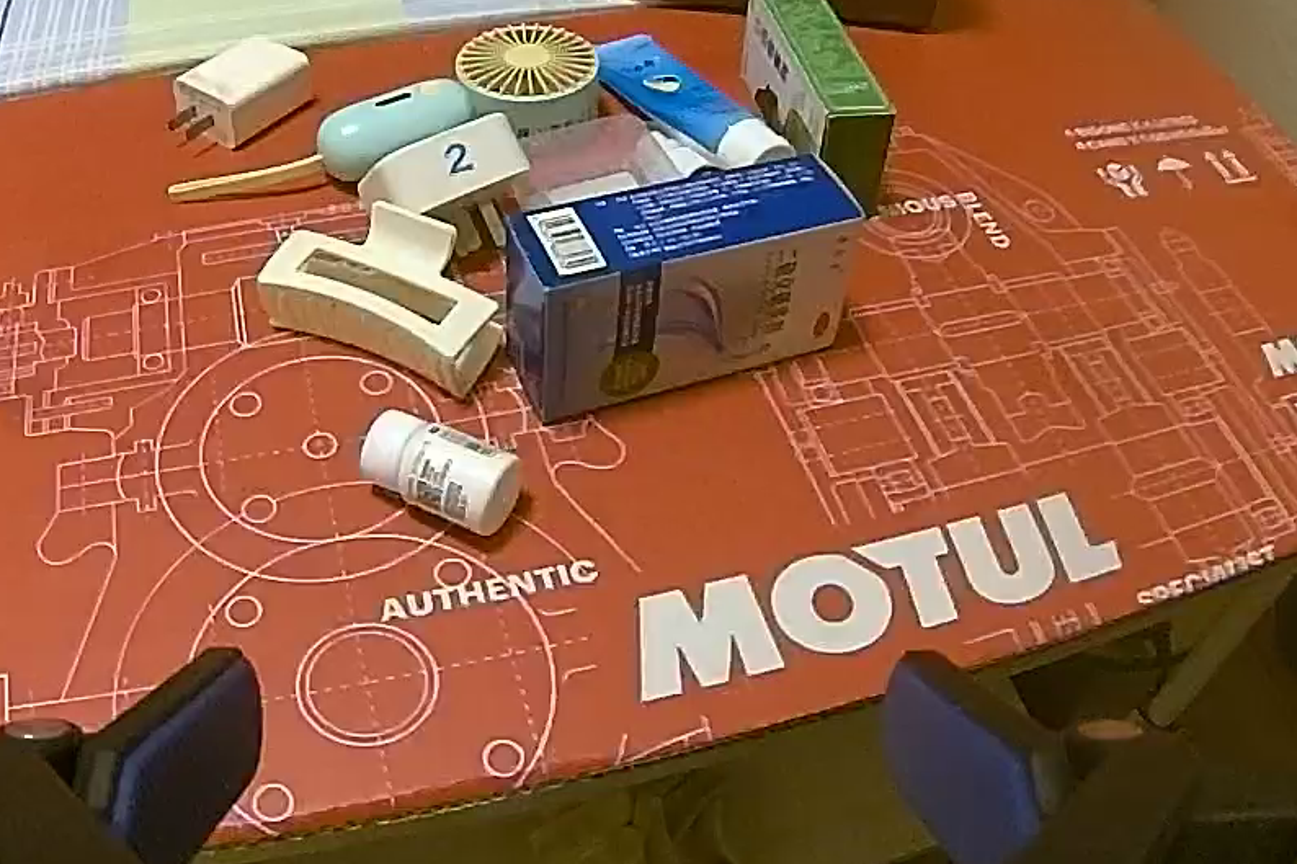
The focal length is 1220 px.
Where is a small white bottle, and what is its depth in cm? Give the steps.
Position in the image: (441, 467)
Edges: (361, 438), (516, 504)
Size in pixels = √((516 - 361)² + (504 - 438)²) = 168 px
Real size ≈ 5.4 cm
Depth = focal length · real size / size in pixels = 1220 · 5.4 / 168 = 39.2 cm
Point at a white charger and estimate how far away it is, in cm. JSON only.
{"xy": [242, 92], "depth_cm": 51.6}
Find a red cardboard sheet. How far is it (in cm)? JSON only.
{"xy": [1018, 350], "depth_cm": 45.8}
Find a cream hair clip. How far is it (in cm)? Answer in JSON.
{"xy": [373, 301], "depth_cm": 42.1}
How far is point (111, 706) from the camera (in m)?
0.338
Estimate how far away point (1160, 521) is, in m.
0.401
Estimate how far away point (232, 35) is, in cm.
59.1
